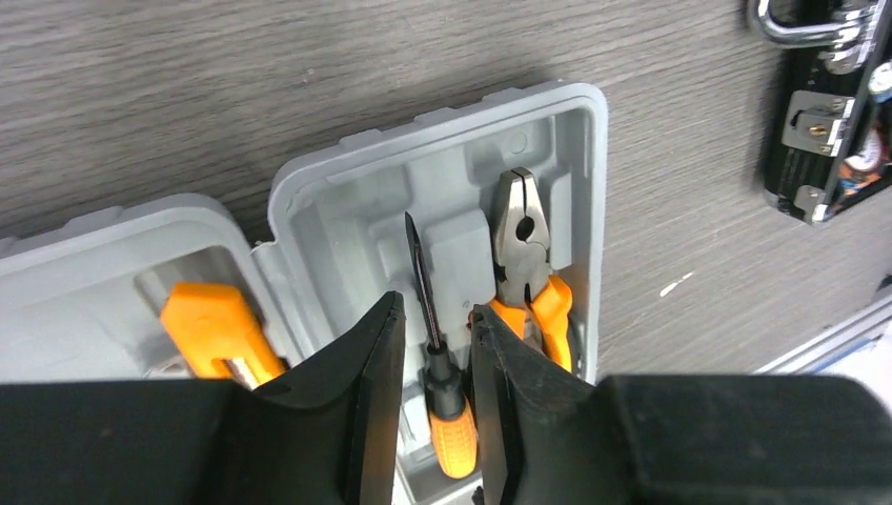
Q1. Sideways, where's the case located at (90, 274) compared to the fingertips?
A1. Left 3.7 inches.

Q2. The gripper needs to line up with the pliers located at (530, 289); what side-to-side move does that take?
A2. Right 1.5 inches.

Q3. Teleop check — nudging the hand 3 inches forward, would it still be short of the pliers located at (530, 289)? Return a boolean.
A3. False

Q4. Quick one: lateral offset from the jaws to the screwdriver located at (453, 433)?
A4. Right 0.3 inches.

